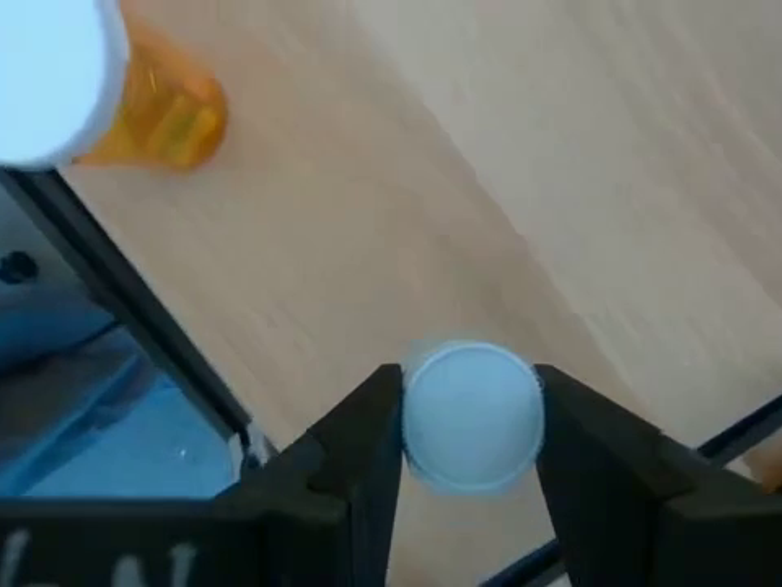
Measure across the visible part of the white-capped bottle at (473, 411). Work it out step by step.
Actual span: about 2.6 cm
Endpoints: (472, 339), (475, 492)
Apparent span = sqrt((475 - 472)^2 + (492 - 339)^2) = 153 px
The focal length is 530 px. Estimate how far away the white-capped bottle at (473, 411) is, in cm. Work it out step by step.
Distance from the camera = focal length * actual span / apparent span = 530 * 2.6 / 153 = 9.0 cm
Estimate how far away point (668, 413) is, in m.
0.172
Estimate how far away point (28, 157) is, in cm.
10.3
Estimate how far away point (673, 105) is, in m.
0.156
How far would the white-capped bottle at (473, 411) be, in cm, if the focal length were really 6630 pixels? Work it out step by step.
Distance from the camera = focal length * actual span / apparent span = 6630 * 2.6 / 153 = 112.7 cm
